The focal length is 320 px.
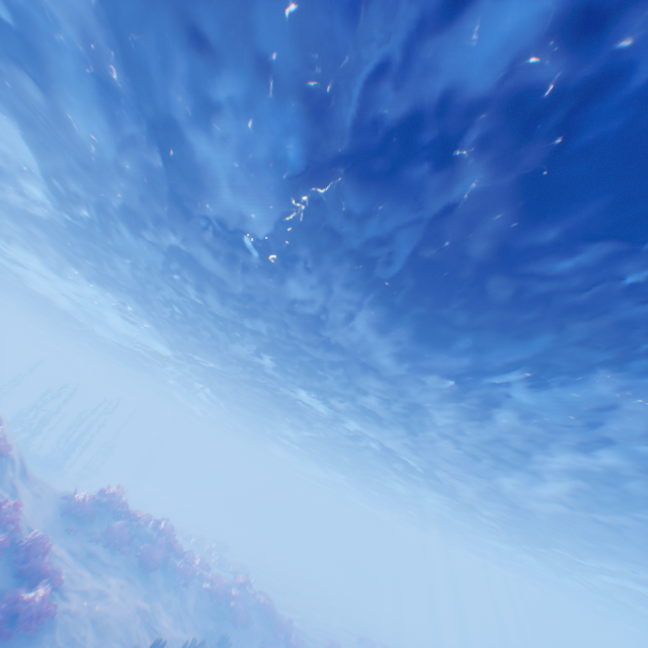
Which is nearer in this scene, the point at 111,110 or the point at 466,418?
the point at 111,110

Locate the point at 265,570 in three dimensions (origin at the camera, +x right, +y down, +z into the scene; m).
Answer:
(-6.50, 27.51, 36.16)

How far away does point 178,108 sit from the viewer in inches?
332

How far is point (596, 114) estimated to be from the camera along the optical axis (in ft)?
17.3

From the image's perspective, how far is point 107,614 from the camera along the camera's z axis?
10867 mm

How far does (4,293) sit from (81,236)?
1301 inches

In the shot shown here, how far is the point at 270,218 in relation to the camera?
1024 centimetres

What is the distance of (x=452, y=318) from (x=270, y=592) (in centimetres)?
3034

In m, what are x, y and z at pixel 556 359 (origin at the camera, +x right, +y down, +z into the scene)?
(7.22, 1.12, 10.06)

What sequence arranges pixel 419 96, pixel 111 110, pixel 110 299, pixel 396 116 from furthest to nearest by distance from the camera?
pixel 110 299, pixel 111 110, pixel 396 116, pixel 419 96

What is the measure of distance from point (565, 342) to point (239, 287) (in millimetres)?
12135

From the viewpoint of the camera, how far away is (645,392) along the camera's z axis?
9617 millimetres

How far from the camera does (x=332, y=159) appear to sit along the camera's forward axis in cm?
780

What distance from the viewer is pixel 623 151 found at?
5.51 metres

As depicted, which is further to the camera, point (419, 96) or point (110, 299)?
point (110, 299)

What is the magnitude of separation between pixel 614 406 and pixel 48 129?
841 inches

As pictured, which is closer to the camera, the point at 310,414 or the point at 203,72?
the point at 203,72

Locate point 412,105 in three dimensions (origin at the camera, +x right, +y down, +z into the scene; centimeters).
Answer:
(171, -420, 624)

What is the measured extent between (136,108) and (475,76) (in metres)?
8.72

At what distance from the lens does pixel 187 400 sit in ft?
152

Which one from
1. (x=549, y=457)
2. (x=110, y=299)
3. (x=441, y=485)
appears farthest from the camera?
(x=441, y=485)

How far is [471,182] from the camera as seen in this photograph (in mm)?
6922

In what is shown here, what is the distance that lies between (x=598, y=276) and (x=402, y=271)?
15.1 ft
